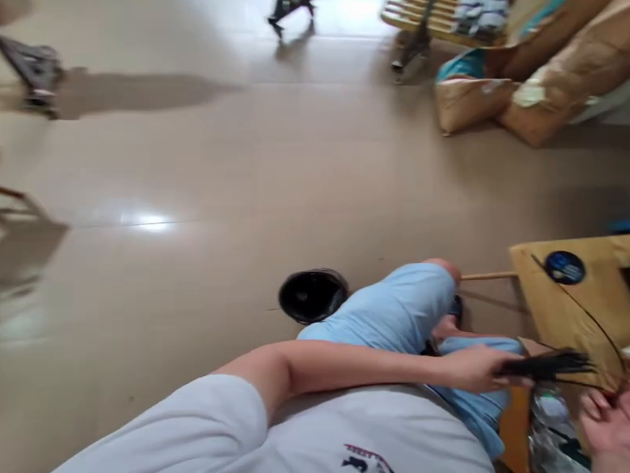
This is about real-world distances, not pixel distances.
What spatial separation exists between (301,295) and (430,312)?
0.75 metres

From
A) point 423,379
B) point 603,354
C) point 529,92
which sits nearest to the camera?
point 423,379

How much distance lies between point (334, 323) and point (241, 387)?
0.26 metres

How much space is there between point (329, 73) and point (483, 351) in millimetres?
1814

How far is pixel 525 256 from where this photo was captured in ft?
1.54

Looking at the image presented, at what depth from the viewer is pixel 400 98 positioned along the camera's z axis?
162.2 cm

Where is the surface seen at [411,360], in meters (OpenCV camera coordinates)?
(0.140, 0.240, 0.336)

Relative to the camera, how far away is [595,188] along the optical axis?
4.665 feet

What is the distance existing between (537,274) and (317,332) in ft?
1.60

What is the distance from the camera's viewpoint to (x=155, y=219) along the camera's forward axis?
55.89 inches

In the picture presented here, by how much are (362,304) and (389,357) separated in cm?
16.1

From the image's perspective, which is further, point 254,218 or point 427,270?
point 254,218

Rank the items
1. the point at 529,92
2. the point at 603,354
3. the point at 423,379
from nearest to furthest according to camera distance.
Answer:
the point at 423,379
the point at 603,354
the point at 529,92

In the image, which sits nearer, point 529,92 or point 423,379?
point 423,379

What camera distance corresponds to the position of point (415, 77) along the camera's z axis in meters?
1.68

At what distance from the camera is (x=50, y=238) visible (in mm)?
1477

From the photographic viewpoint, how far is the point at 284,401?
0.32m

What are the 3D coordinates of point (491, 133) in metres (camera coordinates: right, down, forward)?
(1.170, -0.913, 1.515)

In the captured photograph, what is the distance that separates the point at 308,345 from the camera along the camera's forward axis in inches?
14.04

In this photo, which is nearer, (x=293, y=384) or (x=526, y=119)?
(x=293, y=384)

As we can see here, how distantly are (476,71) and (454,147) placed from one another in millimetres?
576

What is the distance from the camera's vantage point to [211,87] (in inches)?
55.05

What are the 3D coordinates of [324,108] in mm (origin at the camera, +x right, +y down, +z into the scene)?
(62, -924, 1411)
